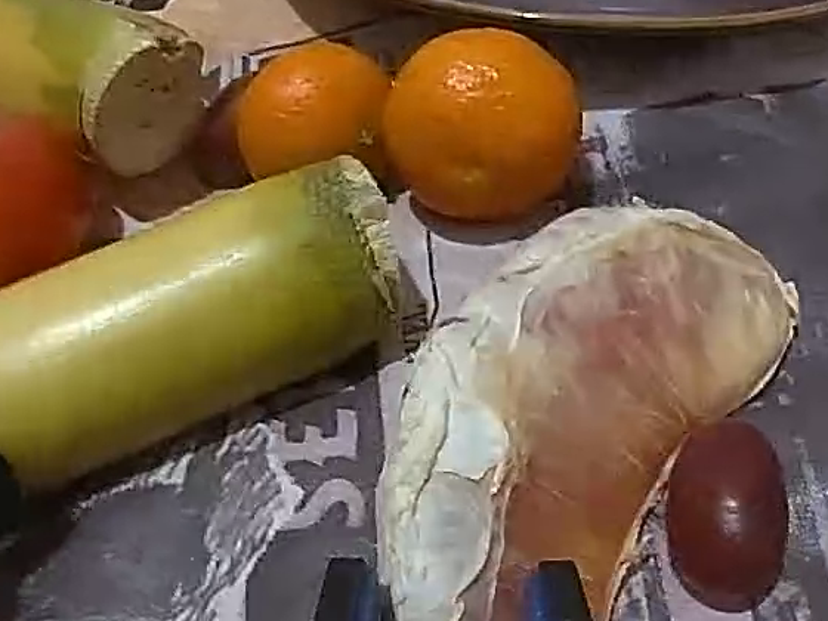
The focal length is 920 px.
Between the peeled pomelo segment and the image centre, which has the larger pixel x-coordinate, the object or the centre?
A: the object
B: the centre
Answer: A: the object
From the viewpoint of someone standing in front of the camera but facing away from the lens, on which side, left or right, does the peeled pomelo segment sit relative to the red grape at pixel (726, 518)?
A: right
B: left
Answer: B: left
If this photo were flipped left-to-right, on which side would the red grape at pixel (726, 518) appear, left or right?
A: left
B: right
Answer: A: left
